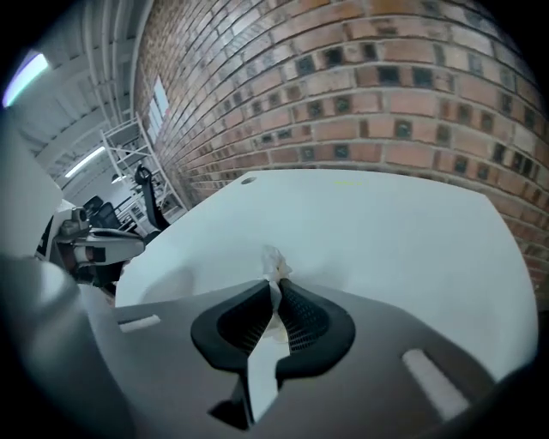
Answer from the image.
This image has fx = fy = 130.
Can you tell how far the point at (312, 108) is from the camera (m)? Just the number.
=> 0.272
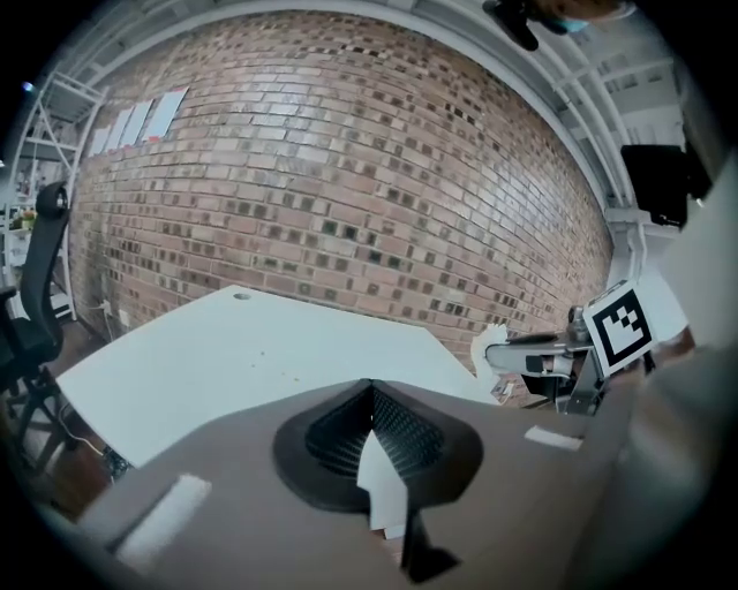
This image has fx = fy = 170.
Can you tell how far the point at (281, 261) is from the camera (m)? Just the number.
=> 0.586
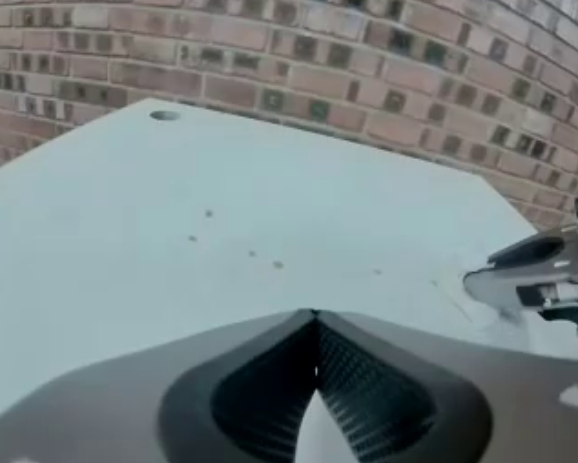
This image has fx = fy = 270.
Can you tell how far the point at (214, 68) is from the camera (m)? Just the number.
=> 0.492
